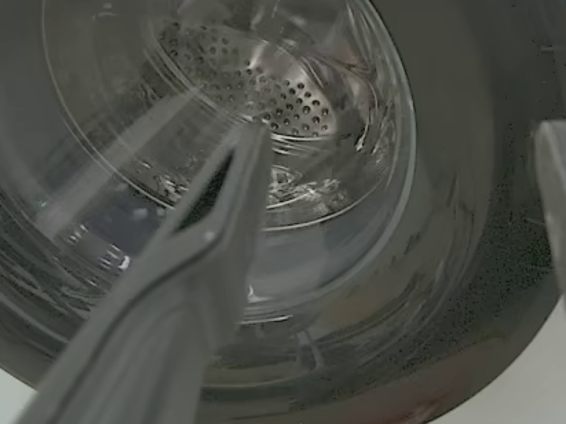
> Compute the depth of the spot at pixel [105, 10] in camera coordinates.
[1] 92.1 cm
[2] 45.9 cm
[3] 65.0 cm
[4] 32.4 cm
[2] 45.9 cm
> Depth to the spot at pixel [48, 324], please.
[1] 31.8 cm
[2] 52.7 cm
[2] 52.7 cm
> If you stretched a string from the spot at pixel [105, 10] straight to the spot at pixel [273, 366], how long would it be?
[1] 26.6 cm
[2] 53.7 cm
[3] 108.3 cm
[1] 26.6 cm
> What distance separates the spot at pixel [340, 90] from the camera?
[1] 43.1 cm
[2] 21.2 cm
[1] 43.1 cm
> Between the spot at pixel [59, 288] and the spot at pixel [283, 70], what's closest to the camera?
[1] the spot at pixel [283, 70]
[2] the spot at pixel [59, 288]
[1] the spot at pixel [283, 70]
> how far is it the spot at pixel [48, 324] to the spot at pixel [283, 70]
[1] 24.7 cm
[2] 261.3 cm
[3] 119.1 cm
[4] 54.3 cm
[1] 24.7 cm
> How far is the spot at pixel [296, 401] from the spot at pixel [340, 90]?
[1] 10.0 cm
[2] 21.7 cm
[2] 21.7 cm
